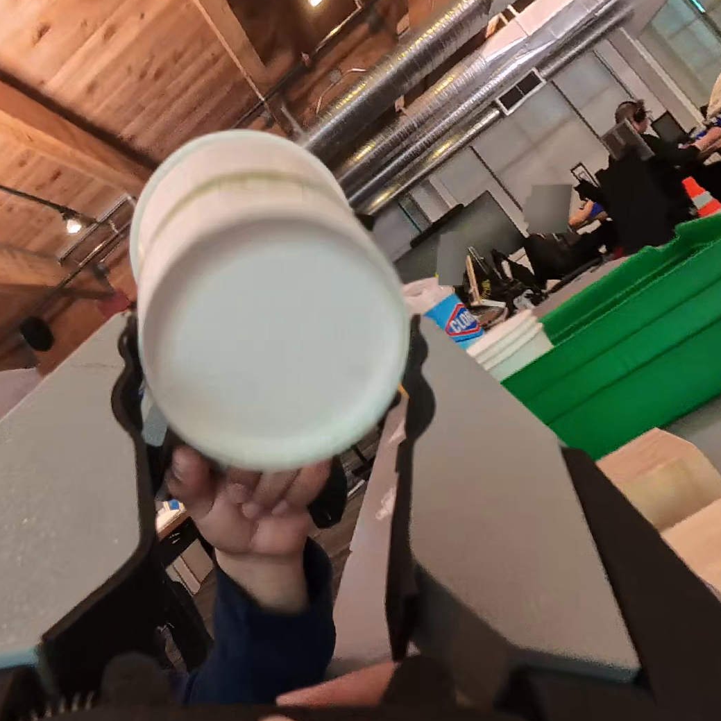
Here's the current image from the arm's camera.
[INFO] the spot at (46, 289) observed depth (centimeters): 446.9
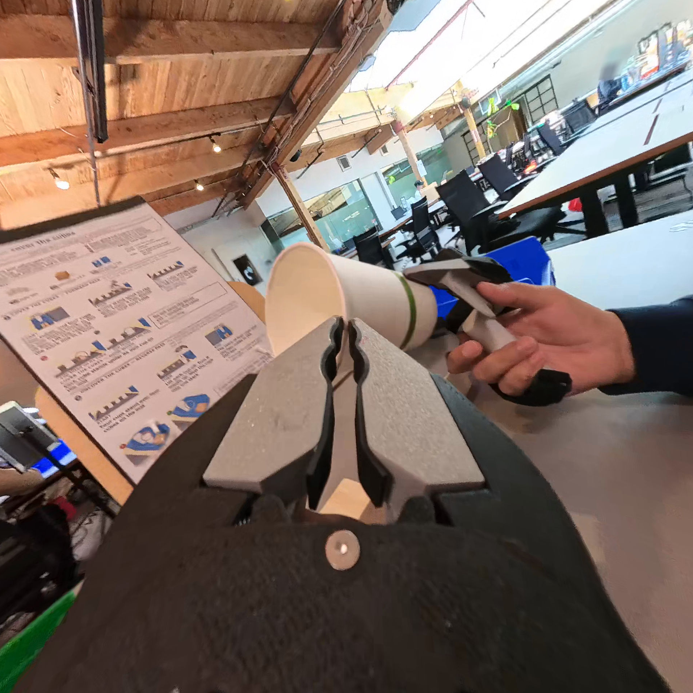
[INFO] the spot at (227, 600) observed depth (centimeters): 4.4
